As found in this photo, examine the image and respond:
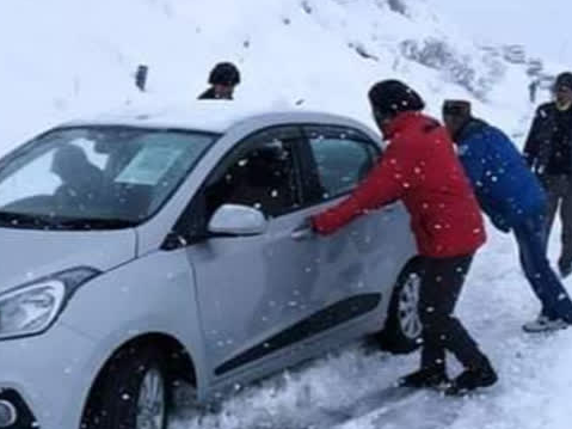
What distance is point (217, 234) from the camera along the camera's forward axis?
15.9 feet

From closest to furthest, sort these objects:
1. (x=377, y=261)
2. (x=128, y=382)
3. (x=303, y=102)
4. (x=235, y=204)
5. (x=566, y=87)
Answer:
1. (x=128, y=382)
2. (x=235, y=204)
3. (x=377, y=261)
4. (x=566, y=87)
5. (x=303, y=102)

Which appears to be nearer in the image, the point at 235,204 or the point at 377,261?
the point at 235,204

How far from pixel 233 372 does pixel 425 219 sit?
4.61 feet

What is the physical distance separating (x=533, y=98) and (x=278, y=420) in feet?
123

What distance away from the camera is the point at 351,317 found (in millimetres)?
6011

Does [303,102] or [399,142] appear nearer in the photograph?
[399,142]

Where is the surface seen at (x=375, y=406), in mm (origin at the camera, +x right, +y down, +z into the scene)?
(476, 1023, 5675)

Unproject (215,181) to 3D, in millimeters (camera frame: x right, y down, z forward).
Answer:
(-335, -159, 5042)

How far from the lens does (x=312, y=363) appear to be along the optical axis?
621 centimetres

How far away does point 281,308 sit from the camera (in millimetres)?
5339

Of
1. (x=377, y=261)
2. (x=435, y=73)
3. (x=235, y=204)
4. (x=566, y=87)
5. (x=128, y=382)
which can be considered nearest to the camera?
(x=128, y=382)

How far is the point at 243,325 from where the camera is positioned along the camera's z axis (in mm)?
5039

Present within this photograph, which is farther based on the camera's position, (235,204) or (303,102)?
(303,102)

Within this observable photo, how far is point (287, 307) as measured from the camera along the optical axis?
5.39 meters

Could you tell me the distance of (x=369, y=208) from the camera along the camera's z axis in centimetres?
559

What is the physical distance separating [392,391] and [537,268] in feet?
5.36

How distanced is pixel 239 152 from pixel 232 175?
146mm

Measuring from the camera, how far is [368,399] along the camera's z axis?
5799 mm

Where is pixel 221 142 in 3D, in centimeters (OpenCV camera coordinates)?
(-32, -35, 519)

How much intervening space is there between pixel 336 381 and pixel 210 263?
1.54m

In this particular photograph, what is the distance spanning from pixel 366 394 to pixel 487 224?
5.91 metres

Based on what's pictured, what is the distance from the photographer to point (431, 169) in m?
5.58
